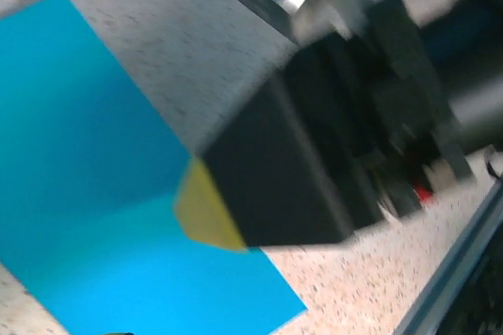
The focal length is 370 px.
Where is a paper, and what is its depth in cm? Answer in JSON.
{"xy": [69, 165], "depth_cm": 18.4}
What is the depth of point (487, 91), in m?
0.116
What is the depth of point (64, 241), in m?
0.179
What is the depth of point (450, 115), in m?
0.099
